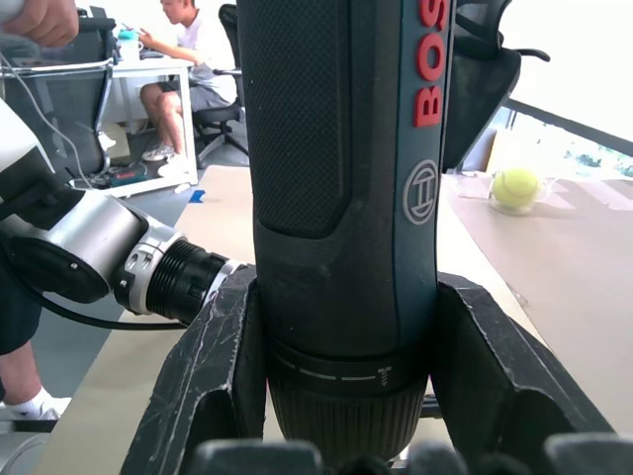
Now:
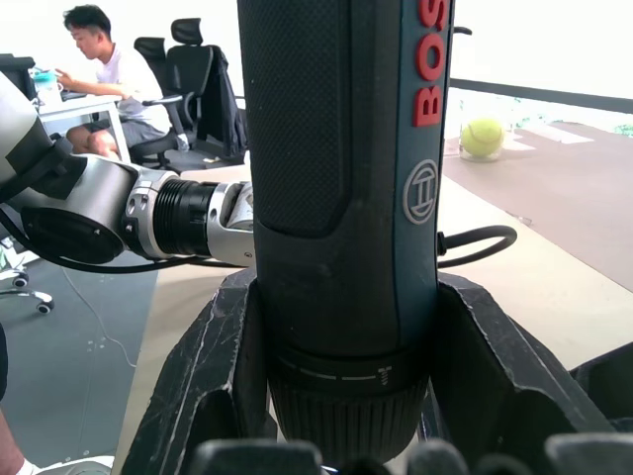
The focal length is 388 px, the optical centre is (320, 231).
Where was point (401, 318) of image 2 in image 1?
on the gripper
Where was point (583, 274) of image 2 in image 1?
hidden
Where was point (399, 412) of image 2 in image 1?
on the gripper
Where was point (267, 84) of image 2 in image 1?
on the gripper
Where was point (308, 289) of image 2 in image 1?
on the gripper
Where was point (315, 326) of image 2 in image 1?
on the gripper
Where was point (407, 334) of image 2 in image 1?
on the gripper
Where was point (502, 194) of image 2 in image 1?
[513, 259]
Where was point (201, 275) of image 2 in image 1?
hidden
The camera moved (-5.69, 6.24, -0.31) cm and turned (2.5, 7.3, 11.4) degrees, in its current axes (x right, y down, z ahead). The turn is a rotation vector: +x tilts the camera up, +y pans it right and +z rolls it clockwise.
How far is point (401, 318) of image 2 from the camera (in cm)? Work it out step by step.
In image 1: it moves with the camera, so can't triangulate
Depth by eye: about 7.2 cm
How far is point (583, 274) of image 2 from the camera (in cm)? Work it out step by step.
In image 1: hidden, so can't triangulate
Depth by eye: about 33.6 cm
